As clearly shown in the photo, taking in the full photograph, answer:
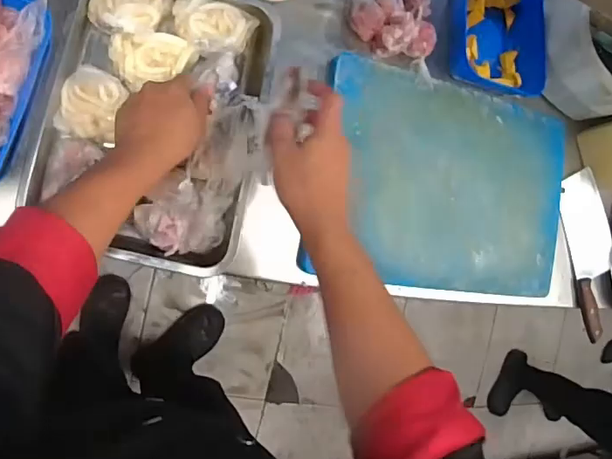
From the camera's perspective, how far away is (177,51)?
1.988 feet

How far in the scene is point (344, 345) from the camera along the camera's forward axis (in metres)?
0.466

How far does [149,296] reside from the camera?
4.775ft

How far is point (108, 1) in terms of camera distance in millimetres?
570

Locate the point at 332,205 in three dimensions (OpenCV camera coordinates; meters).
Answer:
(0.024, -0.021, 0.484)

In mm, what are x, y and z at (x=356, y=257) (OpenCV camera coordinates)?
(44, 25, 468)

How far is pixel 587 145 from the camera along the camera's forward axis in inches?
35.63

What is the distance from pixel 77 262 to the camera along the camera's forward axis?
0.376 meters

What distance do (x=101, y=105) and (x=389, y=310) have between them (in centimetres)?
38.1

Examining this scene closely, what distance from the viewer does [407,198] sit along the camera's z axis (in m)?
0.753

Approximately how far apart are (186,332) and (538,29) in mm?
1078

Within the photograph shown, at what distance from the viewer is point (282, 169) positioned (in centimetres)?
49.8

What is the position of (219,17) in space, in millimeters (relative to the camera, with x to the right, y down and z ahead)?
(-103, -259, 617)

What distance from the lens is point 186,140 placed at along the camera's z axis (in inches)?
20.35
